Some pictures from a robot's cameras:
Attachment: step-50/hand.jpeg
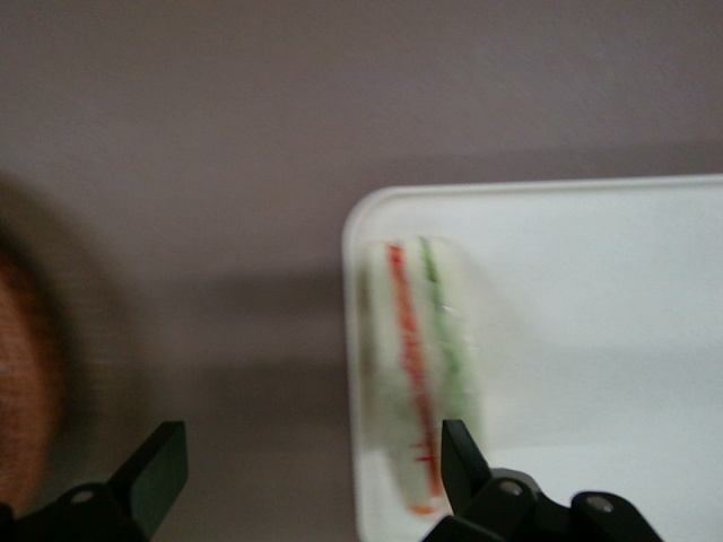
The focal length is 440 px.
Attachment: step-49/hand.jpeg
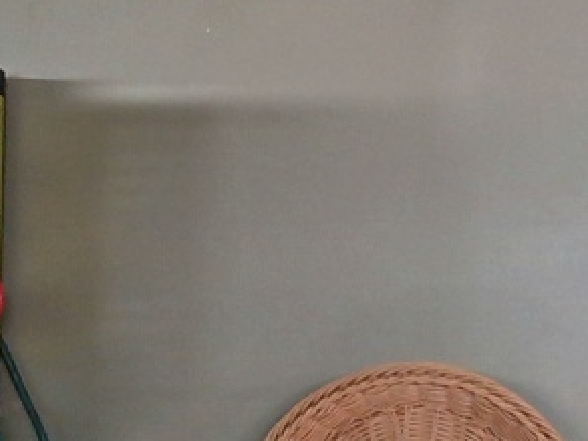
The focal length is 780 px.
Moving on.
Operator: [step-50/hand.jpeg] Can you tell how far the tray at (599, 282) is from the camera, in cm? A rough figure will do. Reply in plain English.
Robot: 26 cm or so.
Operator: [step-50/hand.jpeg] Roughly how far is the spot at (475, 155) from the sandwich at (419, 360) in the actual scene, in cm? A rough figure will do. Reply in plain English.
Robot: Looks like 13 cm.
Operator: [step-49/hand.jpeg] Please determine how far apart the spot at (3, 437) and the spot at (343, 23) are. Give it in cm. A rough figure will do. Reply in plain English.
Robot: About 48 cm.
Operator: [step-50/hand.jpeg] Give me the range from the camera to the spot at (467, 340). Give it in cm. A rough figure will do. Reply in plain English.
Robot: Roughly 26 cm from the viewpoint.
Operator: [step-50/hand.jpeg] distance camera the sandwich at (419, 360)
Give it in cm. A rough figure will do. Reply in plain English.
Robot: Approximately 25 cm.
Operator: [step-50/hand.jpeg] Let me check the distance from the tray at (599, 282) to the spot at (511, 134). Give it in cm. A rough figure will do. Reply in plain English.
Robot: I get 10 cm.
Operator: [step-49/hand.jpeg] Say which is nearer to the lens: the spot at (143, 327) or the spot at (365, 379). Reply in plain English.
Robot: The spot at (365, 379), it seems.
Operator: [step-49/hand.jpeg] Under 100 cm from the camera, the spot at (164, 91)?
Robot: yes
